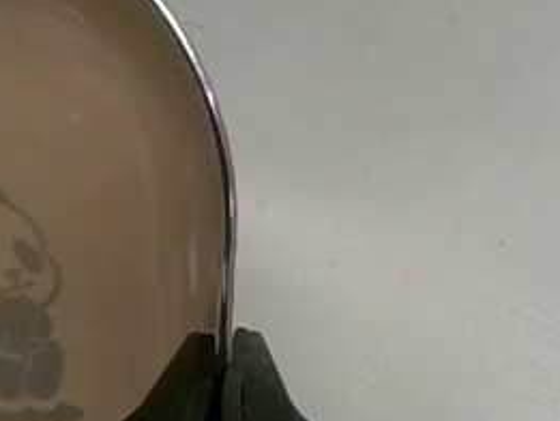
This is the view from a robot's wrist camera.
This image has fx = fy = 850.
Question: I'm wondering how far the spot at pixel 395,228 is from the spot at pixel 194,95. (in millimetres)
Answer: My estimate is 184 mm.

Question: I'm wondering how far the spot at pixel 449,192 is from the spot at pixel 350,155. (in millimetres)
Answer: My estimate is 41 mm.

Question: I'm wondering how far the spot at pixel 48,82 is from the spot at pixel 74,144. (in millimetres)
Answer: My estimate is 12 mm.

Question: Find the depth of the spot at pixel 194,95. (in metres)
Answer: Estimated at 0.156 m.

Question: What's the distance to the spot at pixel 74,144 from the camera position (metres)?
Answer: Estimated at 0.160 m.

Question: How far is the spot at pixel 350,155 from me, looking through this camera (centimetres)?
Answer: Depth: 33.6 cm.

